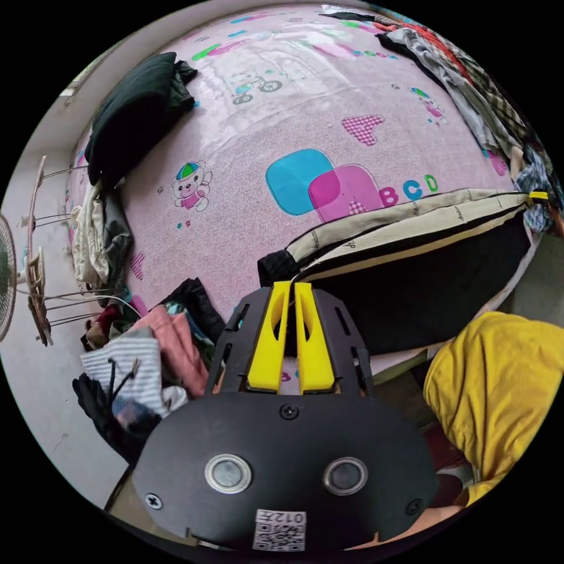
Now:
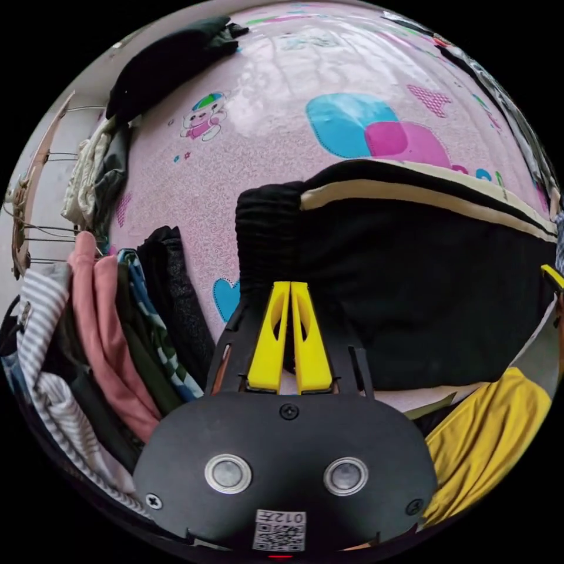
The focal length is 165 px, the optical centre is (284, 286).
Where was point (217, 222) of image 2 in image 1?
[226, 271]
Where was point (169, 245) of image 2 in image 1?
[197, 292]
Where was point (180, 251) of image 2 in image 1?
[205, 293]
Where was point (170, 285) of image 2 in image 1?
[204, 317]
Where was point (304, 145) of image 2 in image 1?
[270, 211]
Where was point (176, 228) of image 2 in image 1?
[197, 279]
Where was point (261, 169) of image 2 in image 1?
[247, 233]
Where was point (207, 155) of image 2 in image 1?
[204, 224]
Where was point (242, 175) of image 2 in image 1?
[235, 238]
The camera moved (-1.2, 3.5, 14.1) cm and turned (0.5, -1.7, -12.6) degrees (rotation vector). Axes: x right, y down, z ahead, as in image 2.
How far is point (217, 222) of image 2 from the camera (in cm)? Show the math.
In image 1: (226, 271)
Lens distortion: too large to triangulate
Estimated depth ≈ 21.1 cm
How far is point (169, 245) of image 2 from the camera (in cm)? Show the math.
In image 1: (197, 292)
Lens distortion: too large to triangulate
Estimated depth ≈ 20.9 cm
